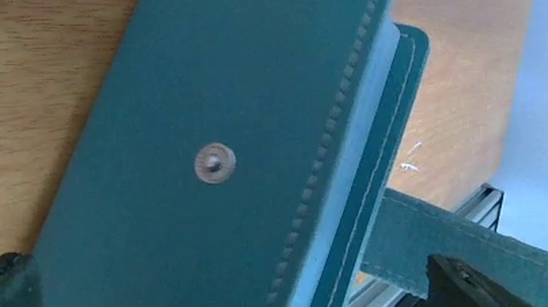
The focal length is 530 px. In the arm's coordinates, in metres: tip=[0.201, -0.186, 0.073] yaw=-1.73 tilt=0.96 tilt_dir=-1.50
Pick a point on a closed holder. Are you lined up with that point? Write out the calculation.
Closed holder: at (231, 182)
Where the gripper would land if lowered straight down: (19, 188)
Offset right in the image ≈ 0.018 m
Offset up in the image ≈ 0.010 m
Image right, in the arm's axes = (cos(yaw), sin(yaw)) = (cos(-1.73), sin(-1.73)) = (-0.159, -0.987)
Image up, in the arm's axes = (-sin(yaw), cos(yaw)) = (0.987, -0.159)
Move = offset right × image right + offset up × image up = 0.018 × (-0.159, -0.987) + 0.010 × (0.987, -0.159) = (0.007, -0.019) m
New position = tip + move = (0.201, -0.186) + (0.007, -0.019) = (0.208, -0.205) m
Distance to move = √(0.007² + (-0.019)²) = 0.02025 m
Lined up (within 0.02 m)? 0.02025 ≥ 0.02, so no
